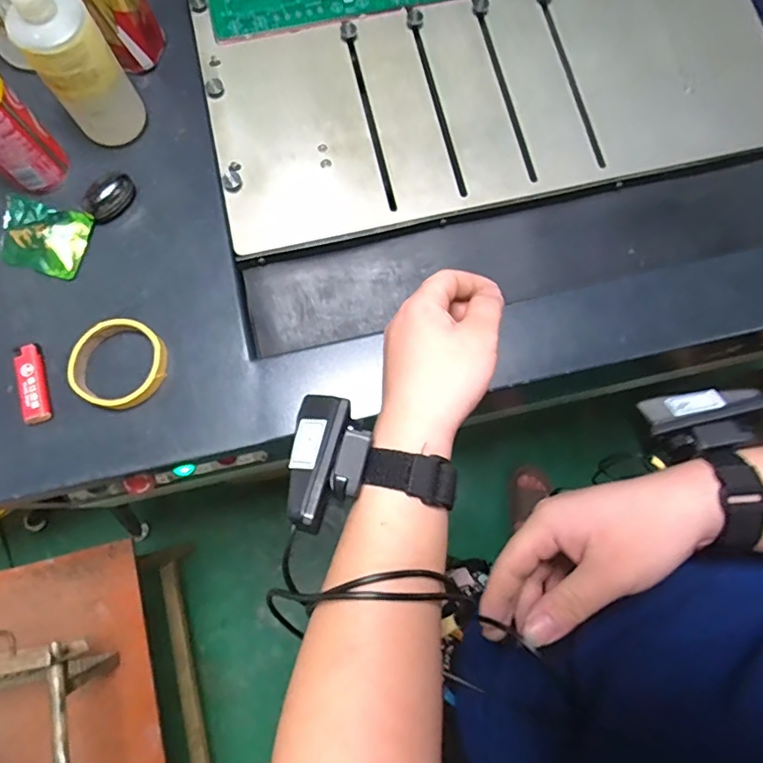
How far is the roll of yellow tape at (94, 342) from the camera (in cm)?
53.4
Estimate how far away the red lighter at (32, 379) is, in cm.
53.4
